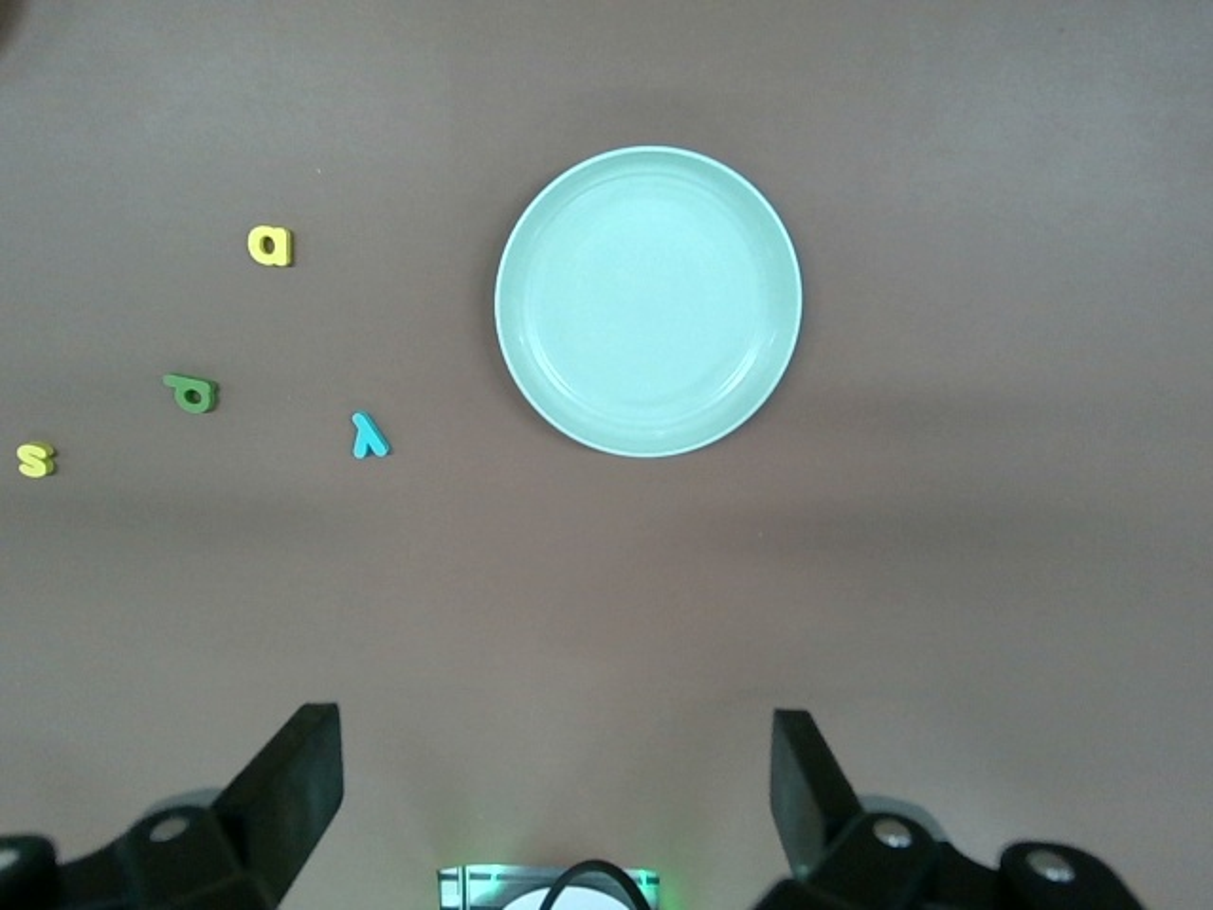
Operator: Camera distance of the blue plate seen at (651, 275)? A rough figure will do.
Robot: ~0.49 meters
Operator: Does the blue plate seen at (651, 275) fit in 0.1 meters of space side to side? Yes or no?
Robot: no
